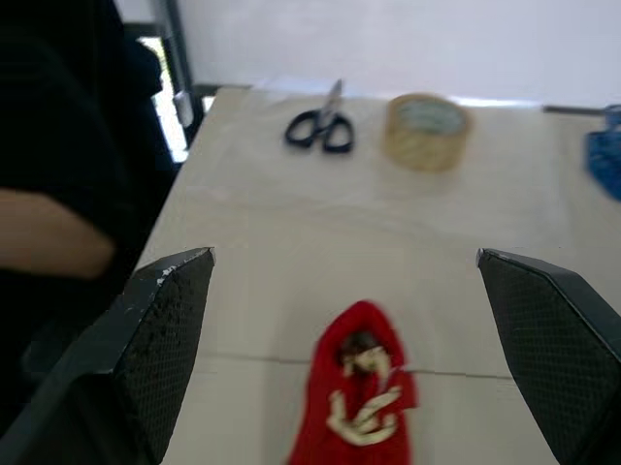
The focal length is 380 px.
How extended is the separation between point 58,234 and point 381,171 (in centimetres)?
34.5

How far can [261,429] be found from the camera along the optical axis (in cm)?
22.8

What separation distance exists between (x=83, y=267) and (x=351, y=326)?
13.26 inches

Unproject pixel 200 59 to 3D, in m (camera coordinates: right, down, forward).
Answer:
(-0.216, -0.332, 0.733)

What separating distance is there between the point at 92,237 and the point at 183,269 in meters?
0.401

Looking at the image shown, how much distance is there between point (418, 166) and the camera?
41.6 centimetres

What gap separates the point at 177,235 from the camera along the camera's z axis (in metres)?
0.332

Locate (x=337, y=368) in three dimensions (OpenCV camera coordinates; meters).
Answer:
(0.014, 0.078, 0.216)

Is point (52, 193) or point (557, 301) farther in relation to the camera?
point (52, 193)

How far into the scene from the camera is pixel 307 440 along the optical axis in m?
0.203

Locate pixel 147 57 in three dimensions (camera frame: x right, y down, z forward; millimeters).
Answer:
(-290, -307, 669)

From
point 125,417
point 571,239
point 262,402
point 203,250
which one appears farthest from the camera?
point 571,239

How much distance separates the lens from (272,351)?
263 mm

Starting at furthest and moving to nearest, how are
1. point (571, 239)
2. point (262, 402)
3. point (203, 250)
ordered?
point (571, 239) > point (262, 402) > point (203, 250)

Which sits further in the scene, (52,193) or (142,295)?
(52,193)

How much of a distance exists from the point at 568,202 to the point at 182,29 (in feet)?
2.224

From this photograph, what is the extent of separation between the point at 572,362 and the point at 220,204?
0.325 m

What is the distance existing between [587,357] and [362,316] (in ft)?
0.563

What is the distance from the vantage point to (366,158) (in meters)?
0.422

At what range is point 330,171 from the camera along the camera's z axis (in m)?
0.401

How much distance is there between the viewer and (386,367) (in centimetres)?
20.4

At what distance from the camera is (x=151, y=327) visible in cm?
6.4

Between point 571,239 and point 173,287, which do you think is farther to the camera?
point 571,239
